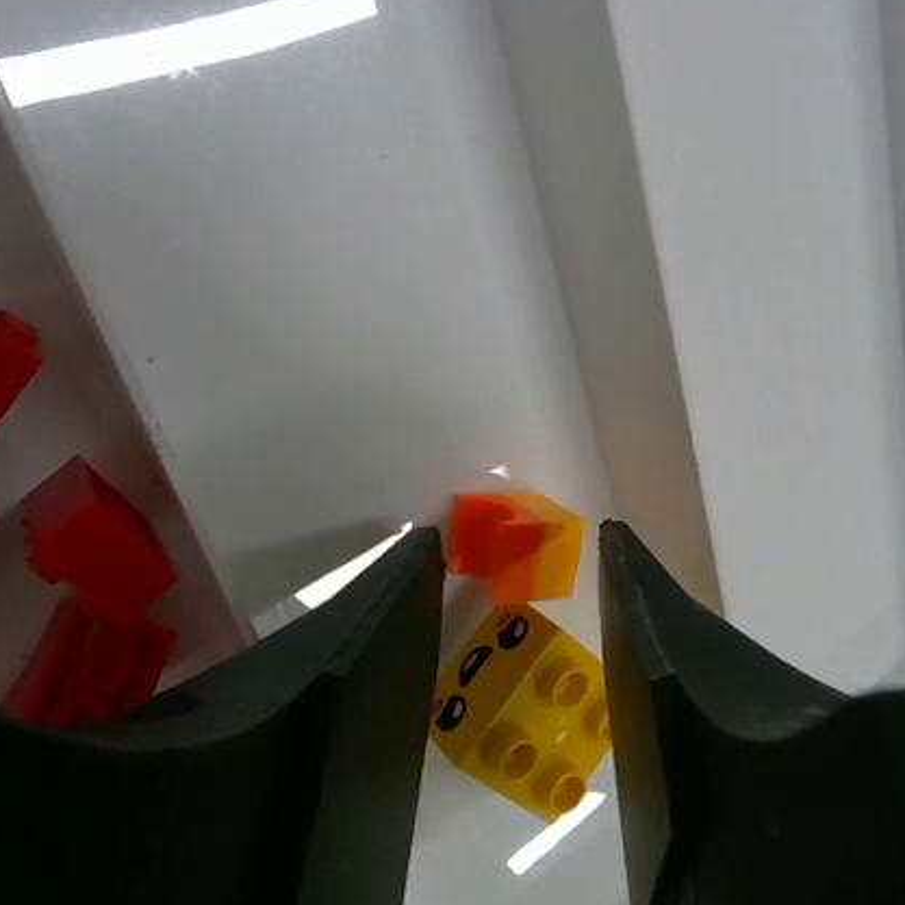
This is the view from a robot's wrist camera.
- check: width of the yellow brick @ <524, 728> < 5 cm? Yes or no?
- Yes.
